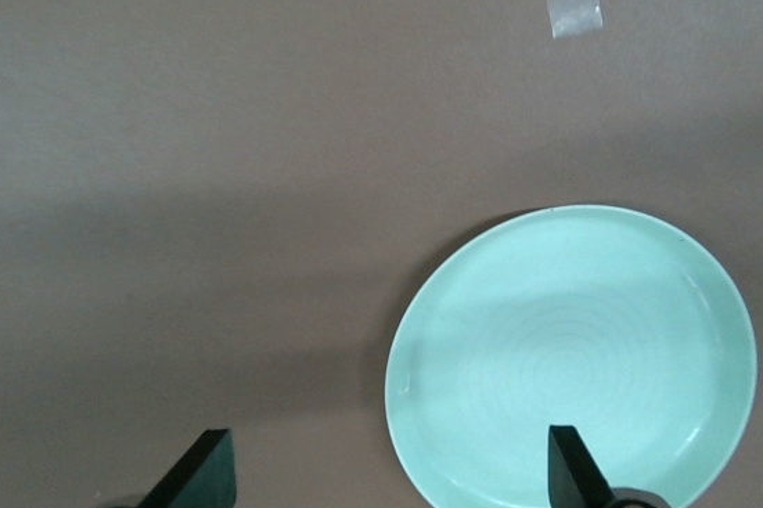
Q: Looking at the gripper, is the green plate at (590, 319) off to its left or its right?
A: Right
Q: How far ahead along the tool axis is the green plate from the TCP?
A: 11.0 cm
